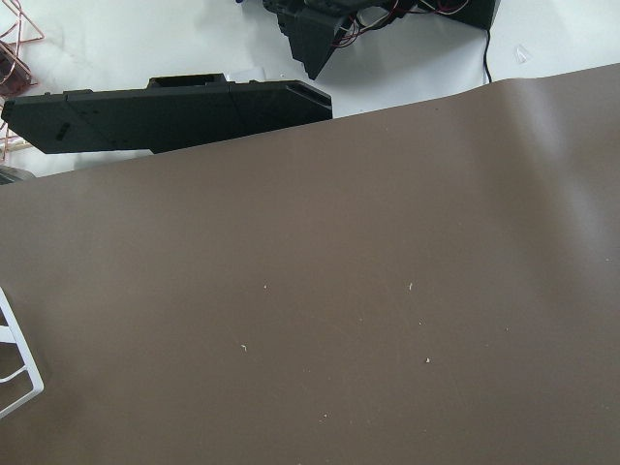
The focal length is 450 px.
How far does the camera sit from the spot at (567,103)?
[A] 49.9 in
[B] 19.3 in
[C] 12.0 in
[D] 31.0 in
B
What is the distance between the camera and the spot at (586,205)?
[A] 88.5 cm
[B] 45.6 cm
B
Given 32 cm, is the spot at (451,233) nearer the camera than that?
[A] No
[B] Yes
A
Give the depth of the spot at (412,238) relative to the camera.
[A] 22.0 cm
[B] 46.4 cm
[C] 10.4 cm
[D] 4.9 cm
B
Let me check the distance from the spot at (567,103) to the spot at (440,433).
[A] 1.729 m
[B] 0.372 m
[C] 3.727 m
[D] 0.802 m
B
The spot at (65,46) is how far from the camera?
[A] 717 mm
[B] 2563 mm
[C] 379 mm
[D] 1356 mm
A
